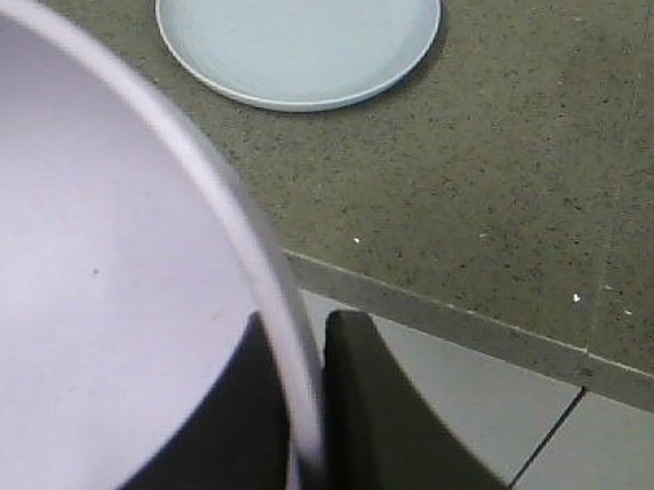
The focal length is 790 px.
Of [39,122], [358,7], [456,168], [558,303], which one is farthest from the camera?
[358,7]

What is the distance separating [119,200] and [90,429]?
0.045 metres

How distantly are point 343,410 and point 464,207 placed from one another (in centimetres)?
42.8

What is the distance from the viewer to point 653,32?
63.5 cm

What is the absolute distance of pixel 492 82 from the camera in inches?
23.72

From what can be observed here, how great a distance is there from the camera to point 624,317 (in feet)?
1.517

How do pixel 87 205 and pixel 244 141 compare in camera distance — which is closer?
pixel 87 205

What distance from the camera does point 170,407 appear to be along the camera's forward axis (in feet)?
0.495

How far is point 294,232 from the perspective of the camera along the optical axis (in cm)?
49.4

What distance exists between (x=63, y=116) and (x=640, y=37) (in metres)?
0.591

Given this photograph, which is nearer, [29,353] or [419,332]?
[29,353]

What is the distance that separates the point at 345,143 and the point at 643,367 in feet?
0.733

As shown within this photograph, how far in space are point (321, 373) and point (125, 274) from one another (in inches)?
2.81

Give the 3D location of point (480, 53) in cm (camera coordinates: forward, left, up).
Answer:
(61.8, -12.1, 15.1)

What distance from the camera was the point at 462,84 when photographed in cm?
60.2

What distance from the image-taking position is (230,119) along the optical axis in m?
0.583

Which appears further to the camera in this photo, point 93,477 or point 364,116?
point 364,116

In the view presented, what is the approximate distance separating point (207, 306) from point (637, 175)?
0.482 m

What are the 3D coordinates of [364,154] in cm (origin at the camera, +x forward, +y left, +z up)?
(52.4, -2.5, 6.0)

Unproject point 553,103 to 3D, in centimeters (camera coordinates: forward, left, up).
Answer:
(59.2, -17.0, 10.6)

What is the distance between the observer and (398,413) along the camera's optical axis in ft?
0.292

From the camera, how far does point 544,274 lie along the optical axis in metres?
0.480

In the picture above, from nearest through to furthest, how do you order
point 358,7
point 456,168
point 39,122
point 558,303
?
point 39,122
point 558,303
point 456,168
point 358,7
